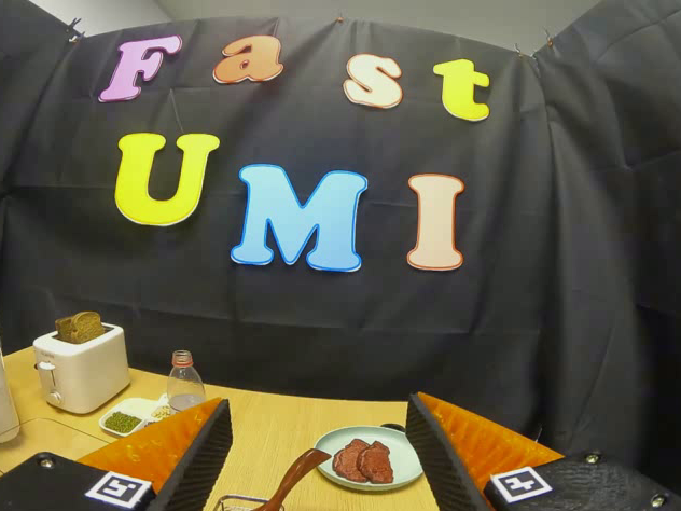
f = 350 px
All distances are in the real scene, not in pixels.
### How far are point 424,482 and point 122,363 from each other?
658 millimetres.

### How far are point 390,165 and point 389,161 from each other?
15 millimetres.

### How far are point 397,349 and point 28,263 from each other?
1220 millimetres.

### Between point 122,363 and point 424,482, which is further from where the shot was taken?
Point 122,363.

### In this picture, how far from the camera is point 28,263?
818 millimetres.

